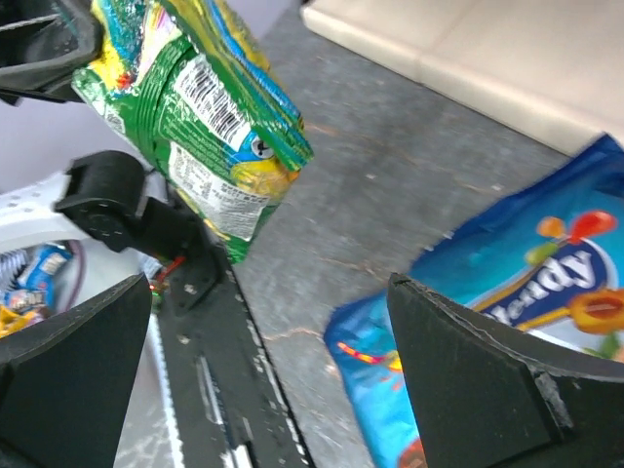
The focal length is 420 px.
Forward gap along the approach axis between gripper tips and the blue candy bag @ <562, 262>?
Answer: 2.9 centimeters
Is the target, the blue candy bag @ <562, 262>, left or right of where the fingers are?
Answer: right
